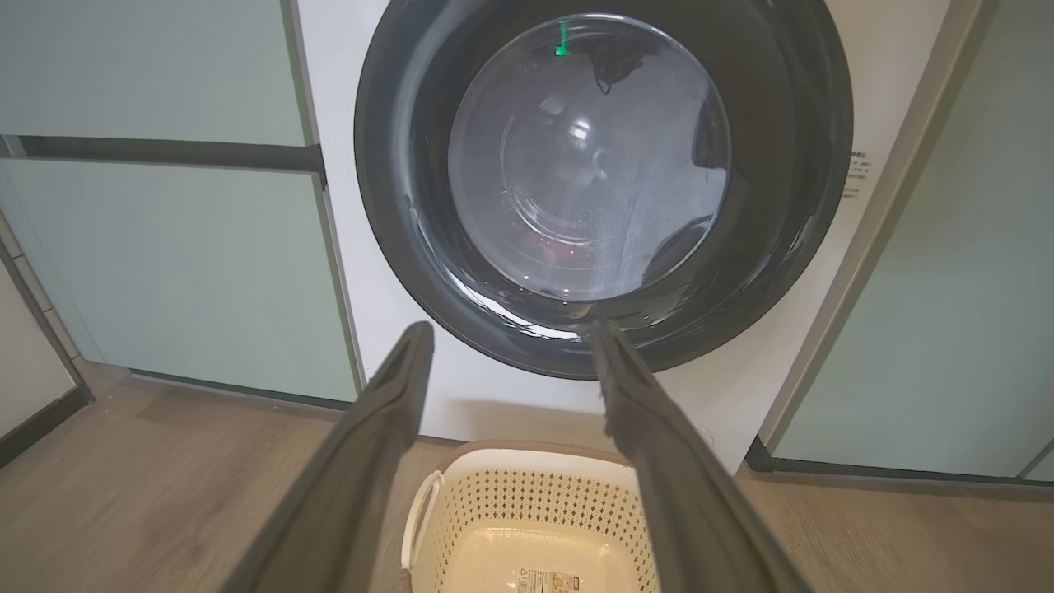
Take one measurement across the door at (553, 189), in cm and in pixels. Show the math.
Real size ≈ 46.9 cm
Opposite edges: (361, 189), (841, 189)
Size in the image = 841 - 361 = 480 px
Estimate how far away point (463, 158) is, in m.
0.45
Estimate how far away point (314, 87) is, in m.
0.42
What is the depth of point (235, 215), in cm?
52.3
